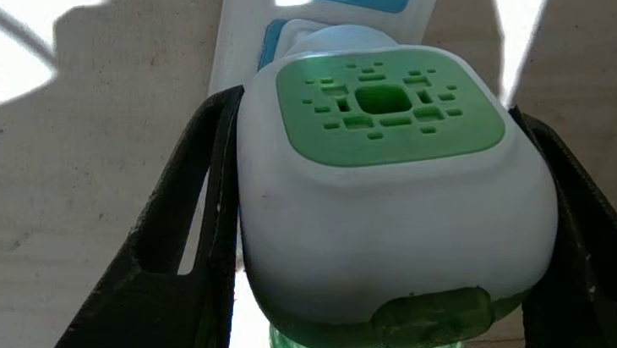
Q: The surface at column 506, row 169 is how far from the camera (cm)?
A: approximately 8.1 centimetres
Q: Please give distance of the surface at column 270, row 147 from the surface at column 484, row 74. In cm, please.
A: approximately 13.0 centimetres
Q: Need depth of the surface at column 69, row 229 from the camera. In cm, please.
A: approximately 19.9 centimetres
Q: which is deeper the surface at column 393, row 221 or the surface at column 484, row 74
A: the surface at column 484, row 74
